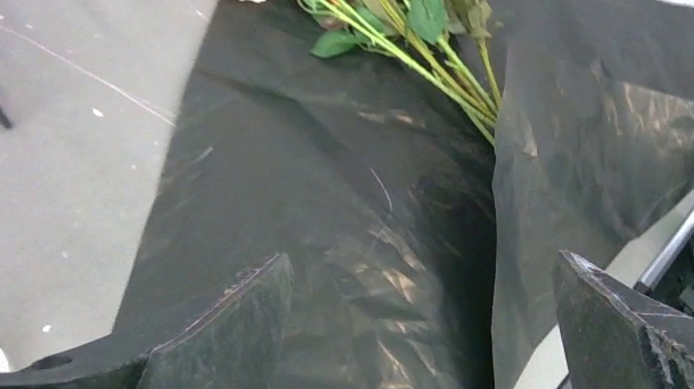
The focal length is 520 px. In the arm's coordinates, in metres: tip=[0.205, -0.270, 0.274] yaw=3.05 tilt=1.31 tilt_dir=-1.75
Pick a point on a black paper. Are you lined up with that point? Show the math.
Black paper: pixel (339, 165)
Going straight down, the gripper lands at: (316, 365)
Offset right in the image ≈ 0.006 m
Offset up in the image ≈ 0.160 m
Image right, in the arm's axes = (cos(yaw), sin(yaw)) = (cos(3.05), sin(3.05)) = (-0.996, 0.091)
Image up, in the arm's axes = (-sin(yaw), cos(yaw)) = (-0.091, -0.996)
Move = offset right × image right + offset up × image up = 0.006 × (-0.996, 0.091) + 0.160 × (-0.091, -0.996) = (-0.021, -0.159) m
Target = tip + move = (0.205, -0.270) + (-0.021, -0.159) = (0.184, -0.429) m
Length of the move = √((-0.021)² + (-0.159)²) = 0.160 m
Lined up (within 0.02 m)? 0.160 ≥ 0.02, so no
